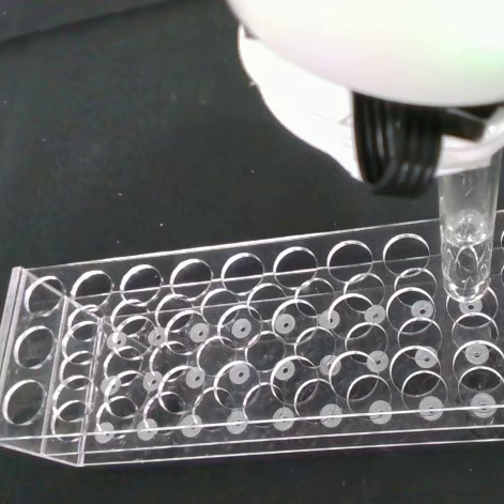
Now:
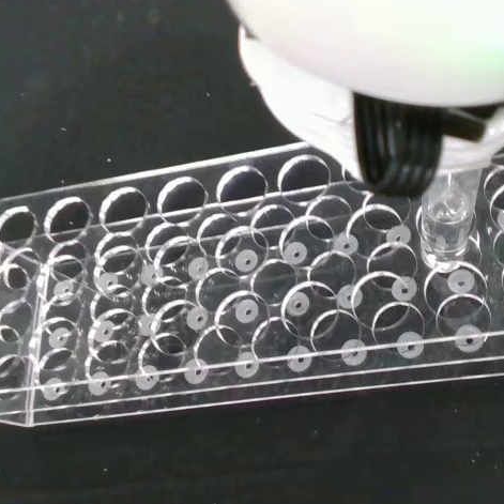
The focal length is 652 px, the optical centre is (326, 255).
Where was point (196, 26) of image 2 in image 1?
[244, 111]
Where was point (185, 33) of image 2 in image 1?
[234, 117]
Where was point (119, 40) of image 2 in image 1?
[173, 118]
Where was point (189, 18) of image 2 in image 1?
[238, 104]
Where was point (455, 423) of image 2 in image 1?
[469, 480]
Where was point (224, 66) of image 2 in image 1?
[268, 149]
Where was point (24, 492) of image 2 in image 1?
out of view
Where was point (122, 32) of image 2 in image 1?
[176, 112]
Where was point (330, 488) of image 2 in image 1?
out of view
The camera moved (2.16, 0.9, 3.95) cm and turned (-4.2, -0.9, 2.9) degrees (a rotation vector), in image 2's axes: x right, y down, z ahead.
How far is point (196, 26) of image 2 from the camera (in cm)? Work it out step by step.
In image 1: (244, 111)
Lens distortion: small
Without the rotation = (244, 111) rotated by (4.2, 0.9, -2.9) degrees = (244, 65)
Parallax in x = 244 - 196 = 48 px
Pixels from centre = 244 - 326 = -82 px
Depth = (focal length * move right - pixels from centre * move ahead) / parallax = (652 * 2.16 - (-82) * 3.95) / 48 = (1408.32 - (-323.9)) / 48 = 1732.22 / 48 = 36.1 cm
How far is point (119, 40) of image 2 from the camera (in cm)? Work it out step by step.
In image 1: (173, 118)
Lens distortion: small
Without the rotation = (173, 118) rotated by (4.2, 0.9, -2.9) degrees = (173, 76)
Parallax in x = 173 - 119 = 54 px
Pixels from centre = 173 - 326 = -153 px
Depth = (focal length * move right - pixels from centre * move ahead) / parallax = (652 * 2.16 - (-153) * 3.95) / 54 = (1408.32 - (-604.35)) / 54 = 2012.67 / 54 = 37.3 cm
